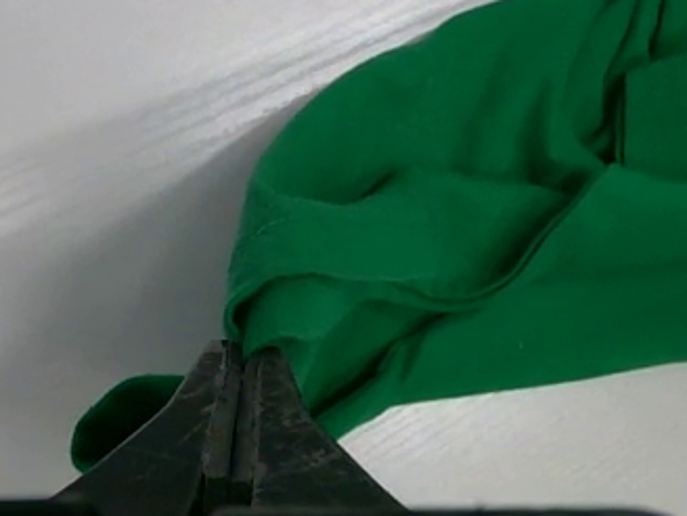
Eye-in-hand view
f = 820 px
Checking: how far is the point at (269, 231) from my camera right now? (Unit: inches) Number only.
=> 9.0
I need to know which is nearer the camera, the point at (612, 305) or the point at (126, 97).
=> point at (126, 97)
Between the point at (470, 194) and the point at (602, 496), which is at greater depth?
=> point at (602, 496)
